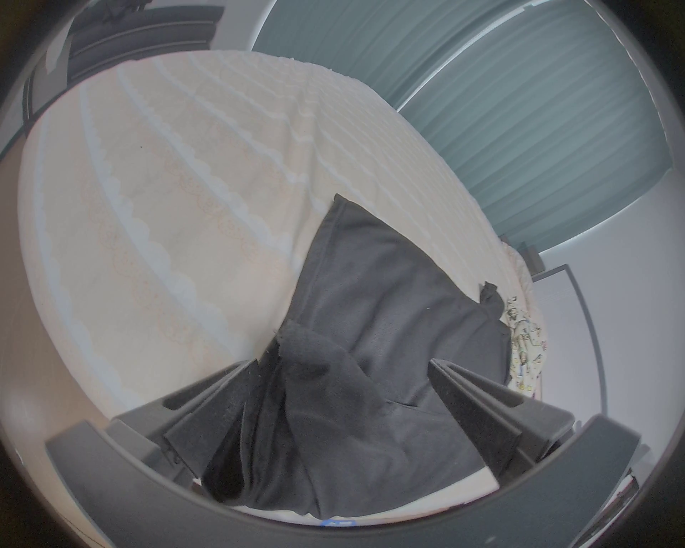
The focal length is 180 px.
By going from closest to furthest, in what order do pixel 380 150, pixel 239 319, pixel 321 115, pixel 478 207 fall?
1. pixel 239 319
2. pixel 321 115
3. pixel 380 150
4. pixel 478 207

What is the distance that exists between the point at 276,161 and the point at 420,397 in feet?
0.973

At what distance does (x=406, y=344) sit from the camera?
17.8cm

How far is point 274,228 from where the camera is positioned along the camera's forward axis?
0.498 feet

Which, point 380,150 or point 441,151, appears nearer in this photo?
point 380,150

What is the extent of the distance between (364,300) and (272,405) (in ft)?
0.359

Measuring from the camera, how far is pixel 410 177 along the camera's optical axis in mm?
403

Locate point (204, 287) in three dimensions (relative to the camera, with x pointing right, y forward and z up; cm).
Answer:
(-9.2, 10.7, -0.9)

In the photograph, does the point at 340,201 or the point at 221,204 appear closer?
the point at 221,204

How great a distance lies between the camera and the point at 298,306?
5.24 inches

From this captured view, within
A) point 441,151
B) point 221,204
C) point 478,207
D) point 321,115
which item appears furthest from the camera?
point 441,151

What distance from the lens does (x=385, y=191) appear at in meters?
0.293

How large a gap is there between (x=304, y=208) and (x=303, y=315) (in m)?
0.104

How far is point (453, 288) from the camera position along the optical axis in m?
0.286

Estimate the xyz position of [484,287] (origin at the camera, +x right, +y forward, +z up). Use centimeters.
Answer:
(35.9, 39.4, -3.5)

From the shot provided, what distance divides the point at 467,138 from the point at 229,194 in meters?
1.624

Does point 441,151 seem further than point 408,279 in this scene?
Yes

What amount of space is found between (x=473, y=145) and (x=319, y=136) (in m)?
1.464

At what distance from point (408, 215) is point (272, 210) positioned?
0.238 metres

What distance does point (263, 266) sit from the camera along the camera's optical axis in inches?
5.33

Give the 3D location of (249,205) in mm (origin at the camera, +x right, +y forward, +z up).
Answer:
(-81, 148, 60)

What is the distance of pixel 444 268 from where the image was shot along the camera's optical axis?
312 millimetres

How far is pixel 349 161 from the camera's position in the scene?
0.881 feet
